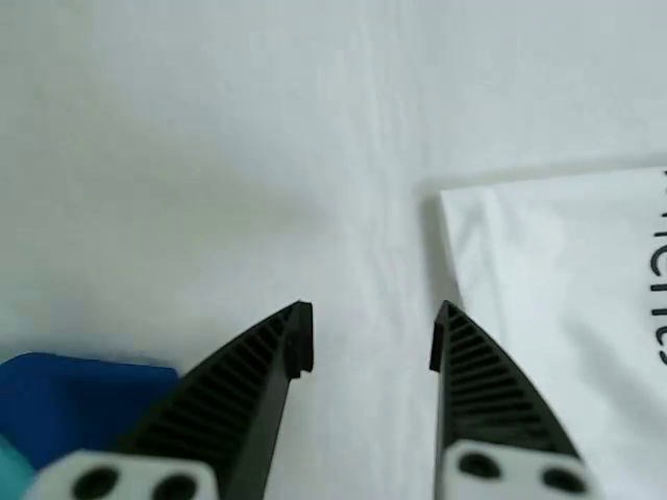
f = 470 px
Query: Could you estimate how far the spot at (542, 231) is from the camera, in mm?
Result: 168 mm
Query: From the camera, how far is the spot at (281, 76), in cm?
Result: 16.5 cm
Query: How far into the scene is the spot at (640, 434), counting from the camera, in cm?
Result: 18.2 cm
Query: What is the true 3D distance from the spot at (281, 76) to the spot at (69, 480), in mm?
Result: 136 mm
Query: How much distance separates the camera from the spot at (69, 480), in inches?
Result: 2.8 in
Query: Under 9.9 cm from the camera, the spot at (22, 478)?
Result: no
